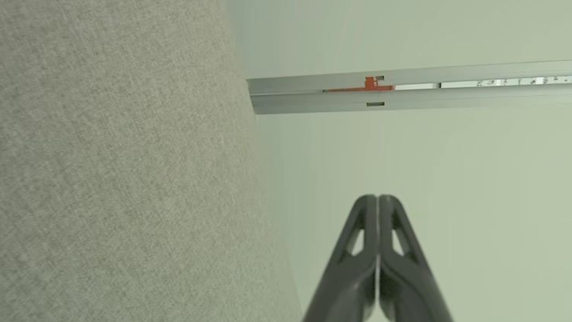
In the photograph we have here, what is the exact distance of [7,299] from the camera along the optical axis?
161 millimetres

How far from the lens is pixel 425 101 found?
0.70 meters

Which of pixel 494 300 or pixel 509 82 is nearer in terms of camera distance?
pixel 509 82

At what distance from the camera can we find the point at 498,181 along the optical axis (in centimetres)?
74.3

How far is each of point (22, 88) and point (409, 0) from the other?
597mm

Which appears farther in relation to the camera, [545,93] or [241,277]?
[545,93]

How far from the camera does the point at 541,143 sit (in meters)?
0.68

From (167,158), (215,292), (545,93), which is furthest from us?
(545,93)

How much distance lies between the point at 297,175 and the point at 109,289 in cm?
65.6

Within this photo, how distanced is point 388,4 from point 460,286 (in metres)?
0.73

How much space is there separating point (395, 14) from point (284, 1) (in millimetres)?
195

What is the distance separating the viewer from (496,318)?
950 mm

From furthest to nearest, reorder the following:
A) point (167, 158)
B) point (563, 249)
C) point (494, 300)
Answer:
point (494, 300), point (563, 249), point (167, 158)

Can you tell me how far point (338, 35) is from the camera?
68.2 cm

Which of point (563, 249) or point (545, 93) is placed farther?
point (563, 249)

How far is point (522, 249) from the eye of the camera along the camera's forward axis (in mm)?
818

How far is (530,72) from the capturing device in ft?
2.02

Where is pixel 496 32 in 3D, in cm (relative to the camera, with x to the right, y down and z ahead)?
(36.3, -22.6, 60.3)

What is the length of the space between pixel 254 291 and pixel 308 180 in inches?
19.15

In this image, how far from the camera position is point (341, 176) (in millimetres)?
827

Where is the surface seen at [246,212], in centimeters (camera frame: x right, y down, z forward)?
(-3.6, 5.0, 37.8)

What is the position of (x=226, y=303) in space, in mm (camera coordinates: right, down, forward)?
(-49, 118, 322)
